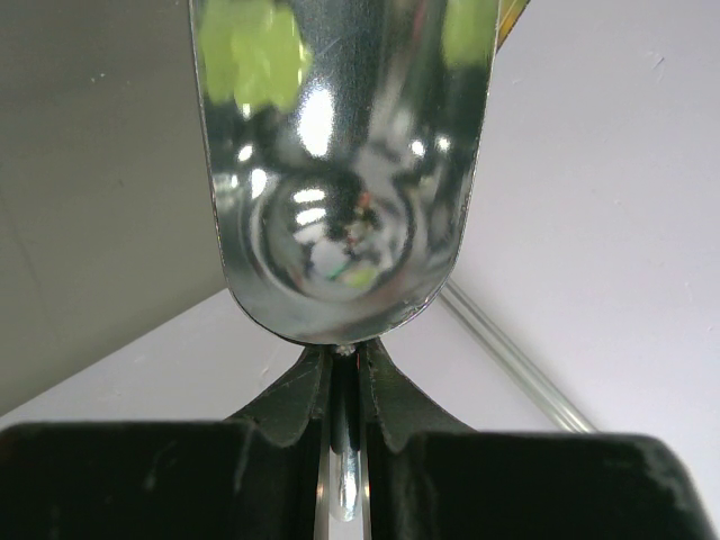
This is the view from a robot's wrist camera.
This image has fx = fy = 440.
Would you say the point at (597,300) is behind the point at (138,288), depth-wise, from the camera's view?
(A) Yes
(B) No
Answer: (A) Yes
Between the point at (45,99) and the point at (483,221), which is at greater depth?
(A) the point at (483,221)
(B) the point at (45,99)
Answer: (A) the point at (483,221)
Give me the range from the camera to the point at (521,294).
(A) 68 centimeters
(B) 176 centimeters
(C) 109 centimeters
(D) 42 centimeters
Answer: (A) 68 centimeters
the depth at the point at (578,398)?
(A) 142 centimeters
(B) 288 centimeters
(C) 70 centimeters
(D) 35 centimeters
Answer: (C) 70 centimeters
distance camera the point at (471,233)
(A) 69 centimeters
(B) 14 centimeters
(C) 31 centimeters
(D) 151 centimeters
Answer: (A) 69 centimeters
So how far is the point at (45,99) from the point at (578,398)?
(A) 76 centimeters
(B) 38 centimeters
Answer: (A) 76 centimeters
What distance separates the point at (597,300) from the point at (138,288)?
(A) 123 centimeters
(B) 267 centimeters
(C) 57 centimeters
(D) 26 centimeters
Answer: (C) 57 centimeters
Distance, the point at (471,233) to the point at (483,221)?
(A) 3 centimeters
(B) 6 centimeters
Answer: (A) 3 centimeters
